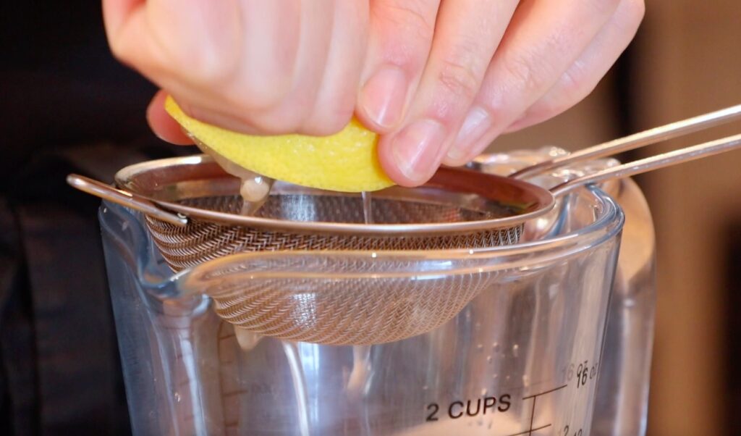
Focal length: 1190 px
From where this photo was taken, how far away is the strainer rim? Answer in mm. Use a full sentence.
The distance from the camera to the strainer rim is 284 mm.
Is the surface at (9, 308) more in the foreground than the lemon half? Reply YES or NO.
NO
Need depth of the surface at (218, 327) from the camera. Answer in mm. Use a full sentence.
From the viewpoint of this photo, the surface at (218, 327) is 289 mm away.
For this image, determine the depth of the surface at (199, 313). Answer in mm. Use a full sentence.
The distance between the camera and the surface at (199, 313) comes out to 283 mm.
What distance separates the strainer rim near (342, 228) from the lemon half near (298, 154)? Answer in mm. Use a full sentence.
Going straight from the strainer rim near (342, 228) to the lemon half near (298, 154) covers 24 mm.
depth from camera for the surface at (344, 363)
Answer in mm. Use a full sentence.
The camera is separated from the surface at (344, 363) by 308 mm.
